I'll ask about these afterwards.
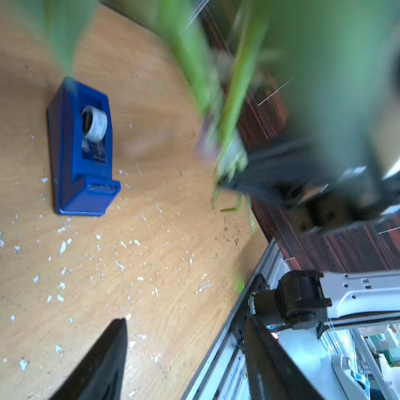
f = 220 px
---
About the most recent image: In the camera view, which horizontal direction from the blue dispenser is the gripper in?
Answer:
Right
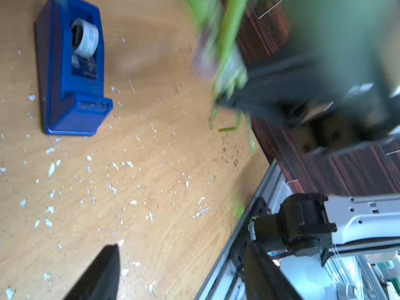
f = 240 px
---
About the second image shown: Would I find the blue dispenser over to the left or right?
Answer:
Left
